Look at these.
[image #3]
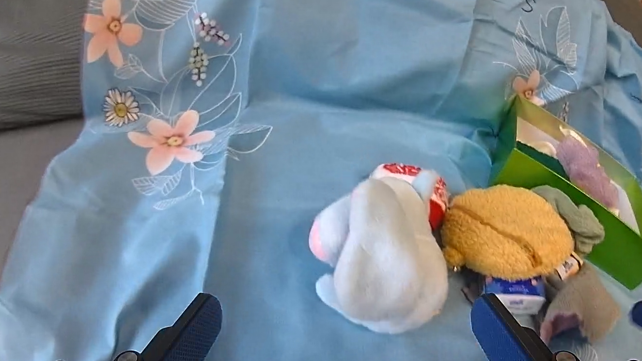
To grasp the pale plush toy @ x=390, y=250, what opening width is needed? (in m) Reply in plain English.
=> That'd be about 0.074 m.
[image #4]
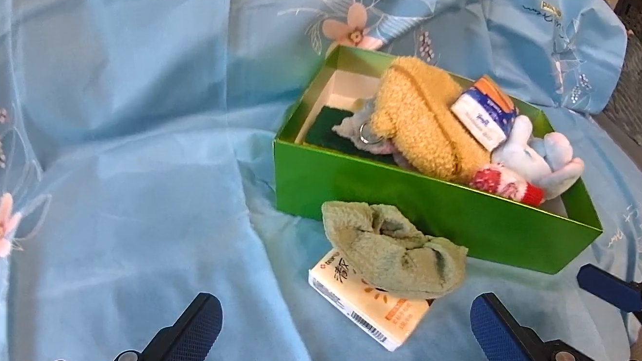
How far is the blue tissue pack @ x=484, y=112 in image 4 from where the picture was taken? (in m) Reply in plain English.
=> About 0.218 m from the camera.
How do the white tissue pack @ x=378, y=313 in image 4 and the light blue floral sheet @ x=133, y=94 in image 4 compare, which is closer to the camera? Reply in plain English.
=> The white tissue pack.
